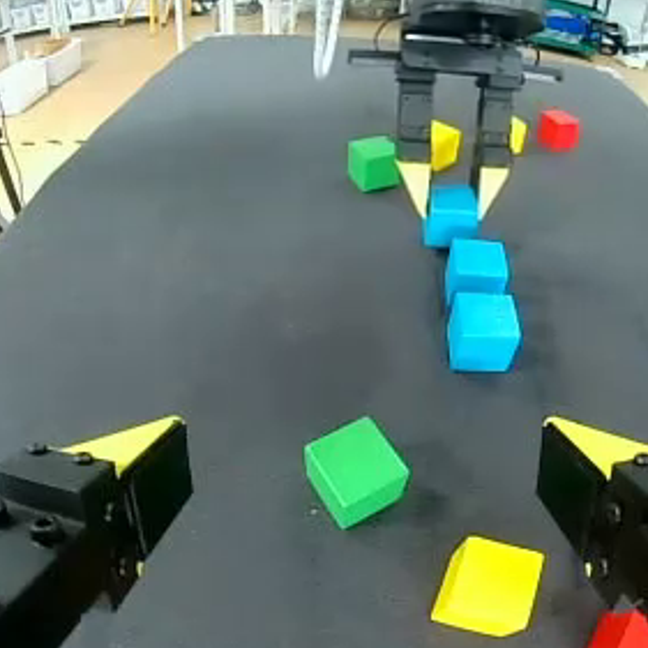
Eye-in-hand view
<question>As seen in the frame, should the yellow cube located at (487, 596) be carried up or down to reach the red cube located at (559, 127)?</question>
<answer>up</answer>
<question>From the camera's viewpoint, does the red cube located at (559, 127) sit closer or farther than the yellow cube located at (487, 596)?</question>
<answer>farther</answer>
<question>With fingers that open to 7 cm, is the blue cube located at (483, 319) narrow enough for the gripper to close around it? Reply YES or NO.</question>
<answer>YES</answer>
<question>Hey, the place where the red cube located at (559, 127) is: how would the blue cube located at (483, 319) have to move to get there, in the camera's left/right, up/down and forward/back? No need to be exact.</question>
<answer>right by 12 cm, up by 16 cm, forward by 21 cm</answer>
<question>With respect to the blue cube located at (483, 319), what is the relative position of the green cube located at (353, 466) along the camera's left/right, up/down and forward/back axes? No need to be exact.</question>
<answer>left by 6 cm, down by 5 cm, back by 7 cm</answer>
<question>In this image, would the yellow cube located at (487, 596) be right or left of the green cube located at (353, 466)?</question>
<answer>right</answer>
